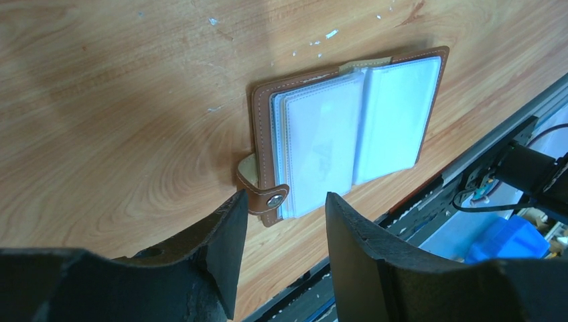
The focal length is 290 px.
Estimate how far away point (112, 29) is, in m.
0.105
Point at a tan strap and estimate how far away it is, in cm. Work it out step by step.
Position in the image: (274, 194)
Edges: (237, 168), (276, 206)
Size in the image = √((276 − 237)² + (206 − 168)²) = 54 px
True size ≈ 3.5 cm
Depth = focal length × true size / size in the image = 290 × 3.5 / 54 = 18.8 cm
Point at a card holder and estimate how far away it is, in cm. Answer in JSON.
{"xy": [280, 97], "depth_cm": 15.5}
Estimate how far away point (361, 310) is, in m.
0.079
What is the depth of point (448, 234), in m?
0.527
